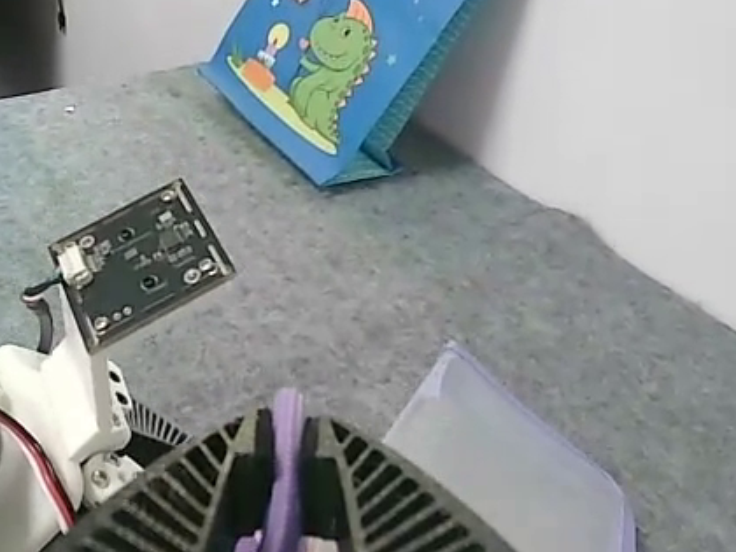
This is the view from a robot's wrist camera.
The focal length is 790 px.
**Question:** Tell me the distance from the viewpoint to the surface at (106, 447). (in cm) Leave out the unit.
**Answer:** 20.9

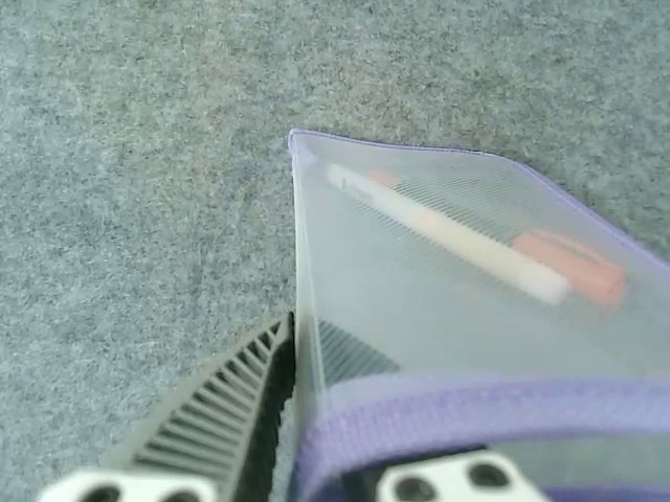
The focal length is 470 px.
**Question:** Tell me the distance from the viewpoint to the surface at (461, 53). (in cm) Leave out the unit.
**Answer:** 28.6

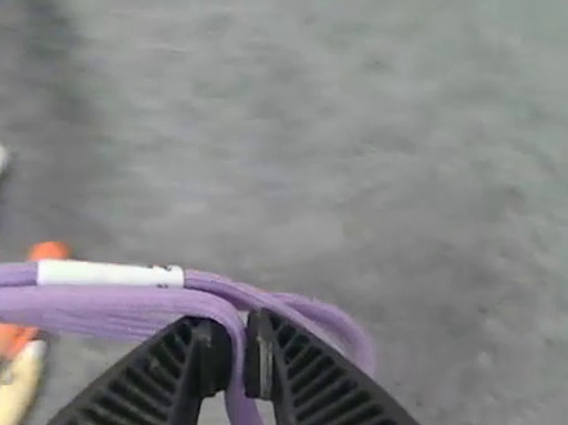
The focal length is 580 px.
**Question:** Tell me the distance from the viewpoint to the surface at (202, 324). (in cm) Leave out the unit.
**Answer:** 12.2

